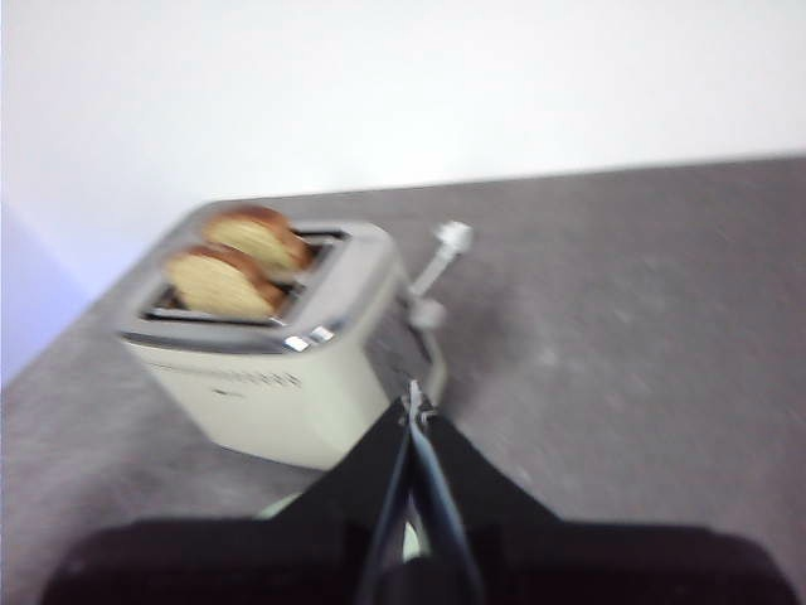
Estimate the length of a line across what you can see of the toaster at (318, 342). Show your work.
Physical size ≈ 28.7 cm
Edges: (121, 319), (442, 357)
Size in pixels = √((442 − 121)² + (357 − 319)²) = 323 px
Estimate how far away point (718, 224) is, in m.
0.62
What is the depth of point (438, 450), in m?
0.10
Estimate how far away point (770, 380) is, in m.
0.46
